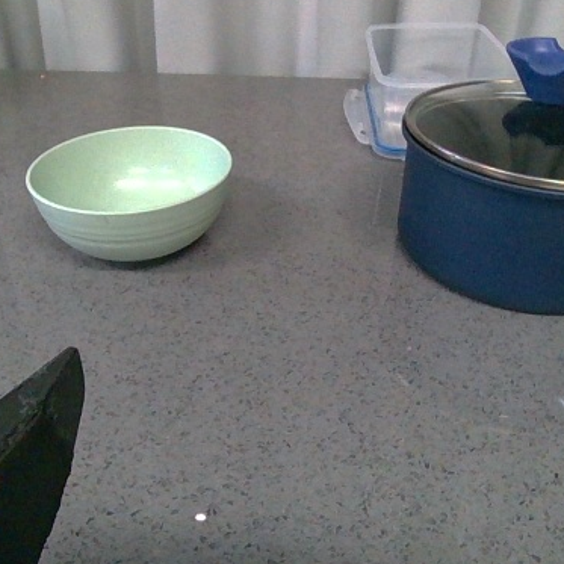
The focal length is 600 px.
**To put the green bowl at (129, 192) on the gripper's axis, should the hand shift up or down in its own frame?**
down

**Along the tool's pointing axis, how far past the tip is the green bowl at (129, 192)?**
334 mm

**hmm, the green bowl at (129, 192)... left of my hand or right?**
left

